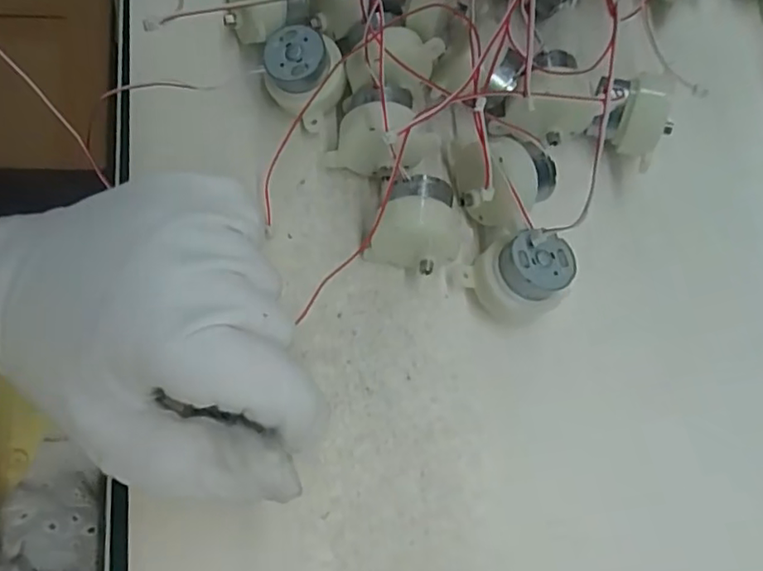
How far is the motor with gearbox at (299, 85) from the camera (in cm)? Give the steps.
Edges: (309, 24), (309, 133)
Actual size ≈ 4.3 cm
Apparent size = 133 - 24 = 109 px
Focal length ≈ 610 px
Distance = focal length * actual size / apparent size = 610 * 4.3 / 109 = 24.1 cm
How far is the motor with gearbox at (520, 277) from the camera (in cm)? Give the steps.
Edges: (479, 307), (570, 245)
Actual size ≈ 4.1 cm
Apparent size = sqrt((570 - 479)^2 + (307 - 245)^2) = 110 px
Distance = focal length * actual size / apparent size = 610 * 4.1 / 110 = 22.7 cm
